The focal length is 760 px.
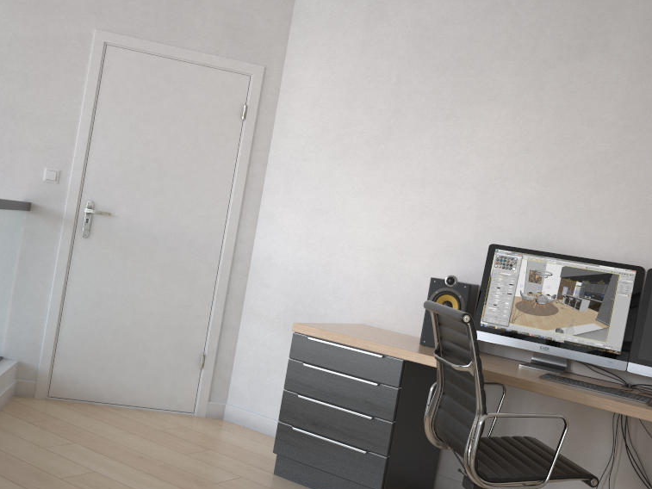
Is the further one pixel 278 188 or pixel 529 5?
pixel 278 188

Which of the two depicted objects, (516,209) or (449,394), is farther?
(516,209)

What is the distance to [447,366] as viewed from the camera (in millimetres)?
2839

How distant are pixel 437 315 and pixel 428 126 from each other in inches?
52.8

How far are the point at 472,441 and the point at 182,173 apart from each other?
2586 mm

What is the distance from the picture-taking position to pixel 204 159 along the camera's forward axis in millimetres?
4577

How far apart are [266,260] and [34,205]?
1.34m

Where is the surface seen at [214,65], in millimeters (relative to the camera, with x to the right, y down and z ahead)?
(-657, -1052, 4569)

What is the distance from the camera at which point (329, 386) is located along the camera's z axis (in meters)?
3.53

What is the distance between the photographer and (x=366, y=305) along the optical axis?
4153 millimetres

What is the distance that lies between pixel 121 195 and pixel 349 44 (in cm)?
158

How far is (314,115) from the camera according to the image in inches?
176

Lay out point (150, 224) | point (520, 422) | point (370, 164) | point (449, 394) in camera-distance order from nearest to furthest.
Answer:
point (449, 394) < point (520, 422) < point (370, 164) < point (150, 224)

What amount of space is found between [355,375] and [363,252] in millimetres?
924

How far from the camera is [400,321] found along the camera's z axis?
4.02 m

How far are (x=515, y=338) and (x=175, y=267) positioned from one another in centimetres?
210

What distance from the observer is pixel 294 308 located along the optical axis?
442 centimetres

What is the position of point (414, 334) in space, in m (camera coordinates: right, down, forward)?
(0.46, 0.47, 3.97)

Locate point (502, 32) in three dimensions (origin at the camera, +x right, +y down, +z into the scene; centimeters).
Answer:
(90, -108, 385)

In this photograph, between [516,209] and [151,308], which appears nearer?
[516,209]

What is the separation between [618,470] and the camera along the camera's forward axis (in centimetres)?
332

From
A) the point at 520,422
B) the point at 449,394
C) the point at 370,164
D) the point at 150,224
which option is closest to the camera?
the point at 449,394

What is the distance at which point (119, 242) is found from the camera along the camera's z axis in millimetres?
4512
